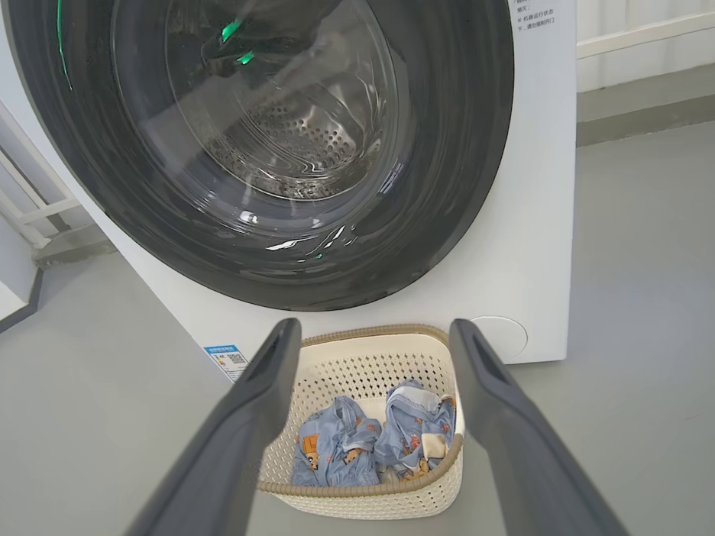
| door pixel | <463, 148> |
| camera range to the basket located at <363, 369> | 555 mm. |
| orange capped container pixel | Orange capped container not visible. |
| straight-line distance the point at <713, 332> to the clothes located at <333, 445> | 528 mm. |
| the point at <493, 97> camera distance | 282 mm. |
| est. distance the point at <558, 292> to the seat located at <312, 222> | No seat in view. |
